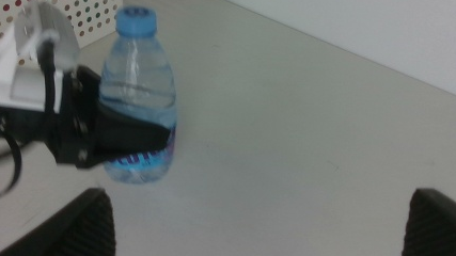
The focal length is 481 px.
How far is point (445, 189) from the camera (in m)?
0.511
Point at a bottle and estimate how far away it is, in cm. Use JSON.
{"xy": [140, 82], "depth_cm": 41.8}
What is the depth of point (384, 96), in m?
0.638
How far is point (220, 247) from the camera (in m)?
0.447
